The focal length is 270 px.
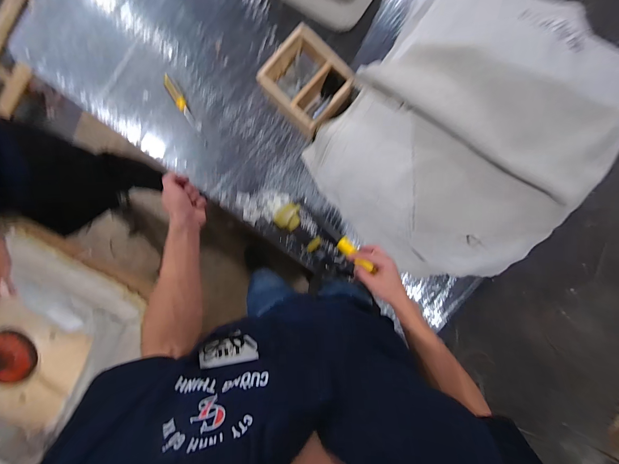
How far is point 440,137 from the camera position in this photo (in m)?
0.651

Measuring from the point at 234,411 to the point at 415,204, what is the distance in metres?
0.644

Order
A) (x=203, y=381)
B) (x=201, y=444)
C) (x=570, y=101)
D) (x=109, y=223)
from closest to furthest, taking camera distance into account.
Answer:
1. (x=201, y=444)
2. (x=203, y=381)
3. (x=570, y=101)
4. (x=109, y=223)

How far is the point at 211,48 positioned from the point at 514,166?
0.963 meters

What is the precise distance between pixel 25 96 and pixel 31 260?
5.253 feet

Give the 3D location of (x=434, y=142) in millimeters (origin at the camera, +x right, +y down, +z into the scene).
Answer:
(304, -217, 657)

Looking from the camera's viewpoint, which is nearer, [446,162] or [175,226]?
[175,226]

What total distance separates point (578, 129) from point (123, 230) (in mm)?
1905

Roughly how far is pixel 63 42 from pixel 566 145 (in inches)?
59.91

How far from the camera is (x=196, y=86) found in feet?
2.949

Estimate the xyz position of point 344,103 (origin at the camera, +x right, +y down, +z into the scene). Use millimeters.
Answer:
(100, -367, 776)

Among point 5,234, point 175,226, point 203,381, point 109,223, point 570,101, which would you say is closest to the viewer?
point 203,381

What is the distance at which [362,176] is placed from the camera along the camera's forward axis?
0.757m

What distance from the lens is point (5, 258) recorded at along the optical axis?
658mm

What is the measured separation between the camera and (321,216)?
0.904 meters

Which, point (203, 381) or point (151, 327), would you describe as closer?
point (203, 381)

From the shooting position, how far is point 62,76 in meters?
0.926

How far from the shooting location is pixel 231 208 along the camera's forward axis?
917 millimetres

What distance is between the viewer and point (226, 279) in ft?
4.712

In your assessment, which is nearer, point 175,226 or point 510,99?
point 175,226

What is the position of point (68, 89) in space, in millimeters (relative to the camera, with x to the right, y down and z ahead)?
(-817, -484, 918)

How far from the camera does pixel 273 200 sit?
91.2cm

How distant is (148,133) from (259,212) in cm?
47.0
